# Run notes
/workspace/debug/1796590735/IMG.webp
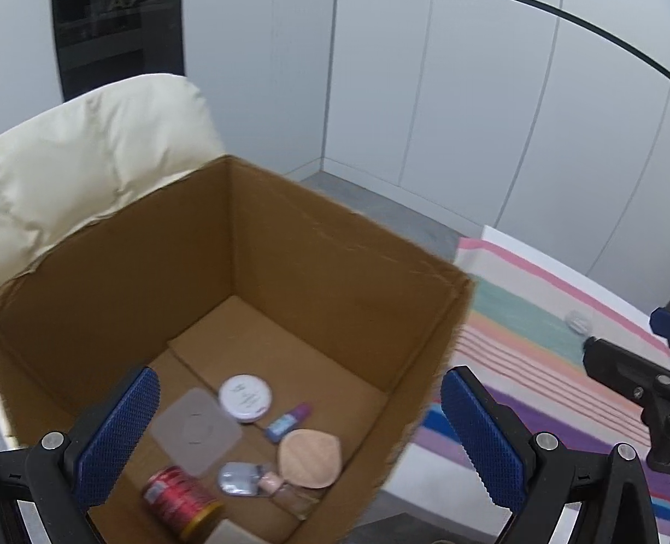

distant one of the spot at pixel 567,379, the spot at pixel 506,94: The spot at pixel 506,94.
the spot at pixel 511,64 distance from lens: 88.8 cm.
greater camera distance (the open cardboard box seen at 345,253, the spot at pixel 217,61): The spot at pixel 217,61.
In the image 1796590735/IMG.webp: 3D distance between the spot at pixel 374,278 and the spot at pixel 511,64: 110.2 cm.
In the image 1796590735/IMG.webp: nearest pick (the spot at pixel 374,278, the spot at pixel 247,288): The spot at pixel 374,278.
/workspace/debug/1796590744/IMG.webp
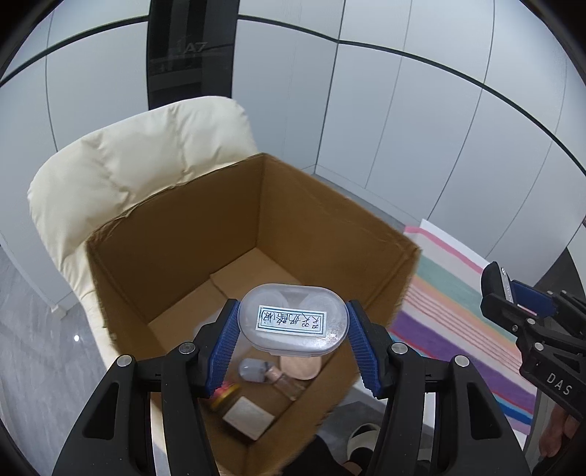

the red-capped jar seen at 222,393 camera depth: 23.2 cm.
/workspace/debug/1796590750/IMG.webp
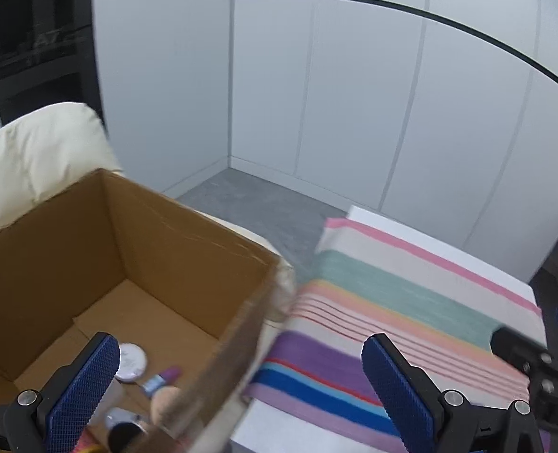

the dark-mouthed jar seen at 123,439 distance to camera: 22.6 cm.
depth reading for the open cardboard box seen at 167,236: 32.4 cm.
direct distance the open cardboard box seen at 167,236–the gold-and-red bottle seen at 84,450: 27.5 cm.
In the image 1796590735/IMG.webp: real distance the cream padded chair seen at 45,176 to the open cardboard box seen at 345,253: 38.0 cm.
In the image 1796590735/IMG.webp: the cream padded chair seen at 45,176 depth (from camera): 28.9 cm.
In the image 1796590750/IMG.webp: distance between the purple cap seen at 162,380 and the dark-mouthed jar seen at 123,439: 9.7 cm.
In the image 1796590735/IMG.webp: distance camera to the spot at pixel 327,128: 150.7 cm.
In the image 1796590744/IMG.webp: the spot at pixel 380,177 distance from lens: 129.9 cm.
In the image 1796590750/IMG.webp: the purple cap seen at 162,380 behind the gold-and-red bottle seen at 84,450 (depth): 12.5 cm.
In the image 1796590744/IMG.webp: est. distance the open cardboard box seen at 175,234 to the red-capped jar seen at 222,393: 22.2 cm.
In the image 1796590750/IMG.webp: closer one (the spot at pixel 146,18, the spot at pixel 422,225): The spot at pixel 146,18.
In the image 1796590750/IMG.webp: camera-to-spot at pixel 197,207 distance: 134.4 cm.
